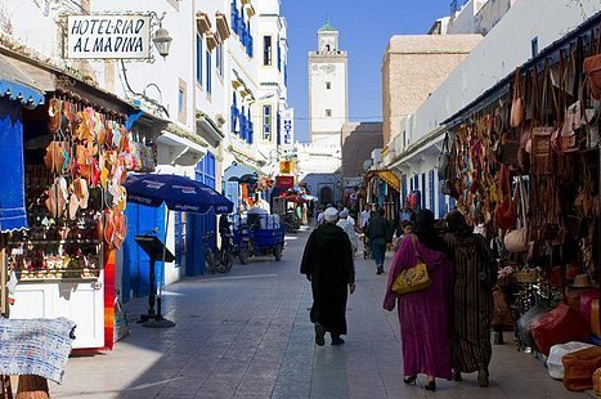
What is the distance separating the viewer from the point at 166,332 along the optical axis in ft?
40.5

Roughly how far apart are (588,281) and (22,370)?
5.30 meters

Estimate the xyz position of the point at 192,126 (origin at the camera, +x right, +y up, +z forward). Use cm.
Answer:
(-250, 168, 2102)

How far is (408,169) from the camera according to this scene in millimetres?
31239

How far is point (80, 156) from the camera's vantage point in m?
9.16

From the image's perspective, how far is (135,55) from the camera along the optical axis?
36.7ft

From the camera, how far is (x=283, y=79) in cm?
4853

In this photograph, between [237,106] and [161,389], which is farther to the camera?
[237,106]

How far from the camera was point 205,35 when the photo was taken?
22854mm

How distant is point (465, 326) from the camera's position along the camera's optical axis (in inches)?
327

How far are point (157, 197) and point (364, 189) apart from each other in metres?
34.0

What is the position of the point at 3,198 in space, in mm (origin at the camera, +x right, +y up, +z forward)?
(-2254, 5, 6946)

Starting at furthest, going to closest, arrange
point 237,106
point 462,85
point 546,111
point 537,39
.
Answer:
point 237,106 > point 462,85 > point 537,39 > point 546,111

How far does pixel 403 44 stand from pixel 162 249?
29248 millimetres

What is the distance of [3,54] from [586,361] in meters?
5.95

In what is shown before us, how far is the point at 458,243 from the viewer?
8.41 meters

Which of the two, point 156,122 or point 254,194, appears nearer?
point 156,122

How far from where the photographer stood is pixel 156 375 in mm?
9262

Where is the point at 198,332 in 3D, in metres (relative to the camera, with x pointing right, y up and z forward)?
(-1.38, -1.81, 12.36)

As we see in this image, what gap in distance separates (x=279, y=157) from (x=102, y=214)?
38.5 meters

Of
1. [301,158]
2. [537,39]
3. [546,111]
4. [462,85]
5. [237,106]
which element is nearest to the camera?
[546,111]

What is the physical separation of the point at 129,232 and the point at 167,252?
10.9 ft

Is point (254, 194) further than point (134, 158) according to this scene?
Yes
